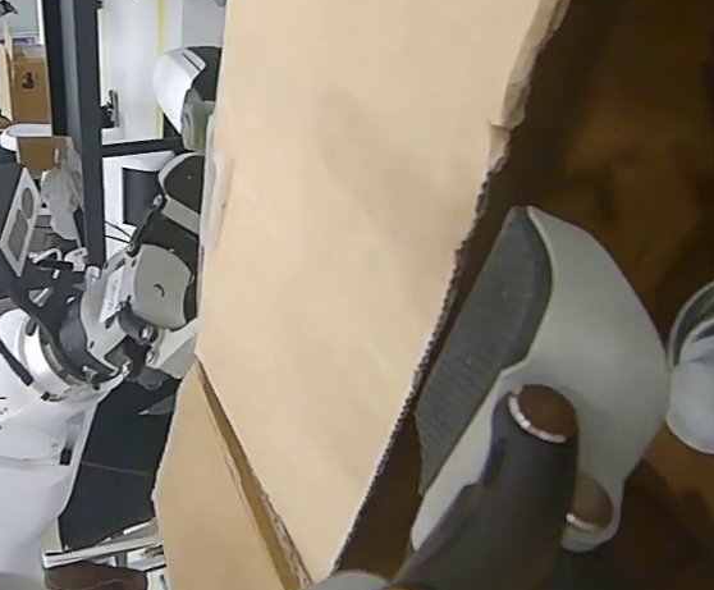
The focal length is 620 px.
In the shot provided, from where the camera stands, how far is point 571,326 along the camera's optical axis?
3.46 inches

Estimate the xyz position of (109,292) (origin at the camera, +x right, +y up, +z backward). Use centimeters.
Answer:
(-14.5, -0.3, -35.5)

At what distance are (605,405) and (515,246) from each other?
25 millimetres

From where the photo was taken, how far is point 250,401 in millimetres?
233

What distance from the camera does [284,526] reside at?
0.23 meters

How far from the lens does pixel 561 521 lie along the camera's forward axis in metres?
0.08

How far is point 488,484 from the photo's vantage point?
3.03 inches

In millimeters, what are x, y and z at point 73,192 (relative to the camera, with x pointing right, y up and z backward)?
(-344, 114, -708)

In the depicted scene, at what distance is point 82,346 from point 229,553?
174 millimetres

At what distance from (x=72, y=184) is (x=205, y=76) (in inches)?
20.47

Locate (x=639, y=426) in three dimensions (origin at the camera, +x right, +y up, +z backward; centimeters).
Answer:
(3.5, -1.6, -9.1)

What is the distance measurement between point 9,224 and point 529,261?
11.78 inches

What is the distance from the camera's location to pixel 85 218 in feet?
2.20

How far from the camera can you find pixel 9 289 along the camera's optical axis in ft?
1.09

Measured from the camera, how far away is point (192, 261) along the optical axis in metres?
0.38

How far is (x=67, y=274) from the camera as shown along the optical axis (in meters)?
0.37
